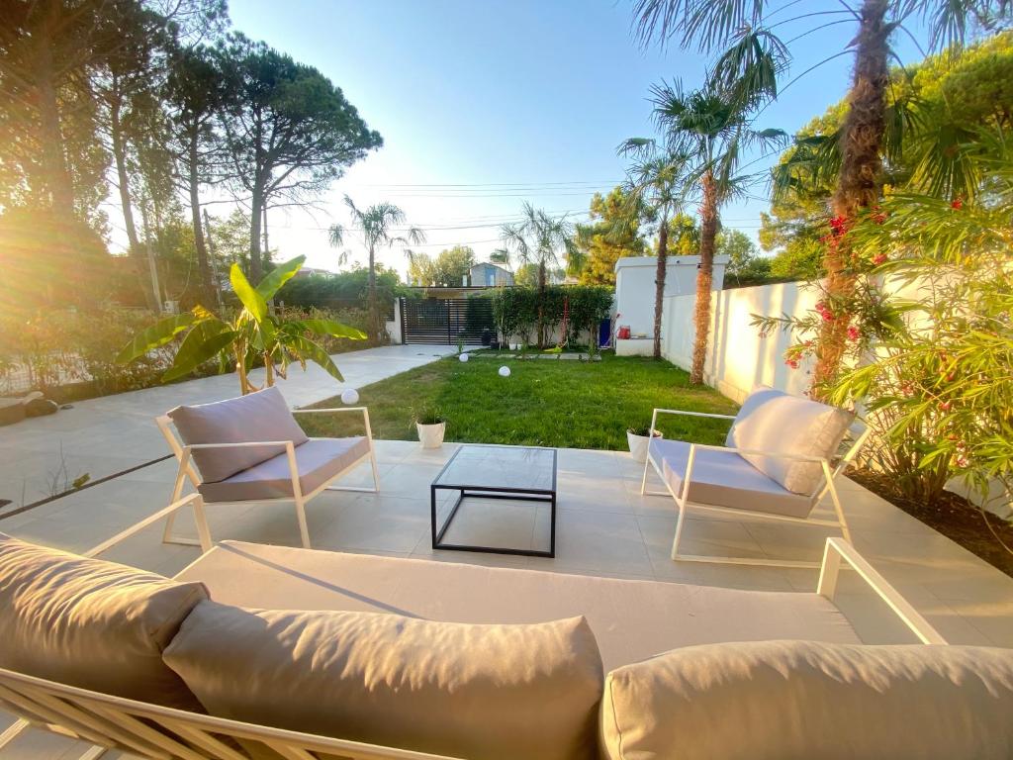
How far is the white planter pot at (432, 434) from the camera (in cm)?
412.9
